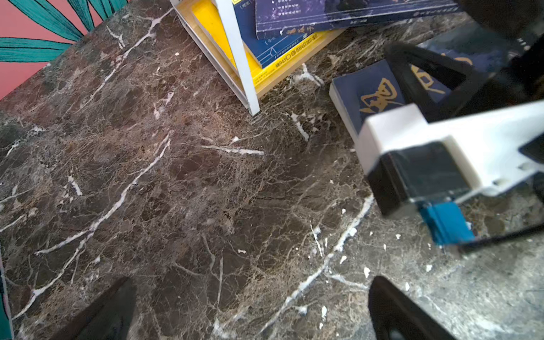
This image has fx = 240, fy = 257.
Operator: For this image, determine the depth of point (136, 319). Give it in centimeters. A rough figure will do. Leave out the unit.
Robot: 26
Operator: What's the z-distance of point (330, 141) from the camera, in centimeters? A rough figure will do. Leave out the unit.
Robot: 29
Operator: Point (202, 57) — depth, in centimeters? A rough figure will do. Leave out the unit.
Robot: 34
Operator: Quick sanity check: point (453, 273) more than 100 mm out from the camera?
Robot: yes
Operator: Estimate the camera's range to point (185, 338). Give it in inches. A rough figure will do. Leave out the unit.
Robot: 10
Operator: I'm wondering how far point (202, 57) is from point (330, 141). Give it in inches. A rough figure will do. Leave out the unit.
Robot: 9
